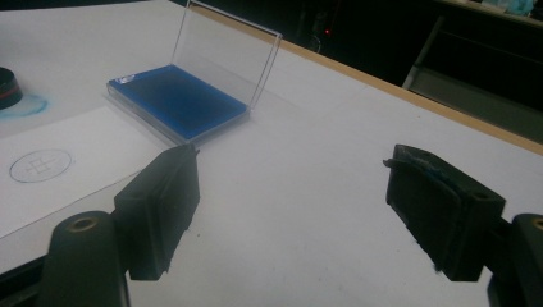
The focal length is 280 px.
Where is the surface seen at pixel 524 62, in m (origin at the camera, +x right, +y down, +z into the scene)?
(1.160, -0.418, 1.267)

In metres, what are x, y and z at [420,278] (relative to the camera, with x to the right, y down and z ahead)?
(0.104, 0.087, 0.193)

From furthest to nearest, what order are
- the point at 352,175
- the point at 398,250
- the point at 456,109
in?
the point at 456,109 → the point at 352,175 → the point at 398,250

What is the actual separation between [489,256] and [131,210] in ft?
0.284

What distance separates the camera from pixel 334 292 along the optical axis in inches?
6.92

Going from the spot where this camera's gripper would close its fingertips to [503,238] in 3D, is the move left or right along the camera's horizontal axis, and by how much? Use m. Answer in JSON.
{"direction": "right", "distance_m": 0.045}

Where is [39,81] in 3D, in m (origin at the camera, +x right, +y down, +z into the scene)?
(-0.257, -0.080, 0.306)

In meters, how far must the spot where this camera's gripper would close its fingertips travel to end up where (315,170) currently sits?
0.155

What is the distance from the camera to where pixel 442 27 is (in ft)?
4.486

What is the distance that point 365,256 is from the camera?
0.655ft

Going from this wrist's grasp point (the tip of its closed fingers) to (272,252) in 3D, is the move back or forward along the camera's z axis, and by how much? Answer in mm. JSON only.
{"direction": "forward", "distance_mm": 78}

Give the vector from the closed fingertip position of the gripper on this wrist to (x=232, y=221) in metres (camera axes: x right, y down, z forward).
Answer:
(-0.037, 0.044, 0.093)

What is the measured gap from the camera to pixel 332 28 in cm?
164.5

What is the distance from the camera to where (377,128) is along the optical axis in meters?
0.344

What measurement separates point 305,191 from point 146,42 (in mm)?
360

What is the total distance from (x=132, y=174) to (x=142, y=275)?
0.574 feet

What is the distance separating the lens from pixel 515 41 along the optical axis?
125.6cm

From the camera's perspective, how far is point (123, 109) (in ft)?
0.952

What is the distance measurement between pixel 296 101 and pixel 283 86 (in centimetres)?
4.2

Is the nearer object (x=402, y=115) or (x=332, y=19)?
(x=402, y=115)

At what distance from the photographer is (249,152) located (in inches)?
10.59

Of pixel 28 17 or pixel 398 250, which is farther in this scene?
pixel 28 17

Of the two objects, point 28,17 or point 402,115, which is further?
point 28,17

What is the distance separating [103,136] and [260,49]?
17.5cm

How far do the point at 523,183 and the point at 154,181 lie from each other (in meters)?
0.382

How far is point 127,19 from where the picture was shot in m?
0.496

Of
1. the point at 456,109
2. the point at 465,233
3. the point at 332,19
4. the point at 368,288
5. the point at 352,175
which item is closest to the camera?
the point at 465,233
